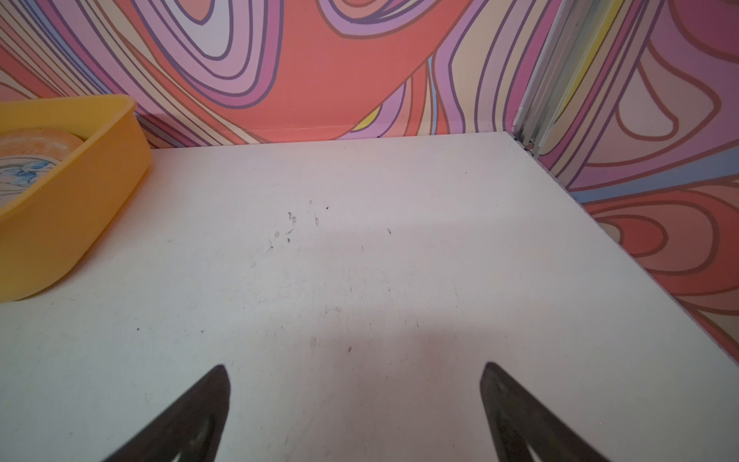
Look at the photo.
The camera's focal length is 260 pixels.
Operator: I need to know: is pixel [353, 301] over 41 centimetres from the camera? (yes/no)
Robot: No.
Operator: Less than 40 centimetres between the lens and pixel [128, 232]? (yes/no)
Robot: Yes.
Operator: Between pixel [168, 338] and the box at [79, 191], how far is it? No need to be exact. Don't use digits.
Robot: Fifteen centimetres.
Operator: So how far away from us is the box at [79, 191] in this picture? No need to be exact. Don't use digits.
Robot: Twenty-two centimetres.
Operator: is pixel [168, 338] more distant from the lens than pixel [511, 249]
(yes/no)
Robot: No.
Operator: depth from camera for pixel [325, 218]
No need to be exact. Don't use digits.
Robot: Twenty-six centimetres.
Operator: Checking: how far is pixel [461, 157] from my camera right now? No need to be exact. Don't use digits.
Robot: Thirty-four centimetres.
